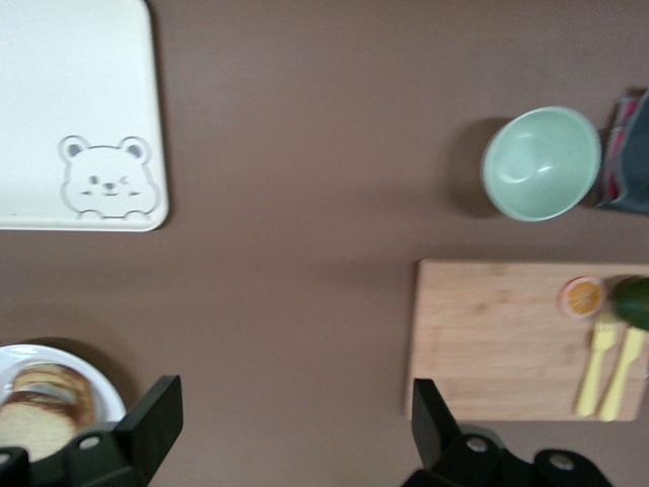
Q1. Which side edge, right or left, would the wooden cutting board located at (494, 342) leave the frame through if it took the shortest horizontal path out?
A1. right

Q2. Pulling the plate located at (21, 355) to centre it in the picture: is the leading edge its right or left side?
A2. right

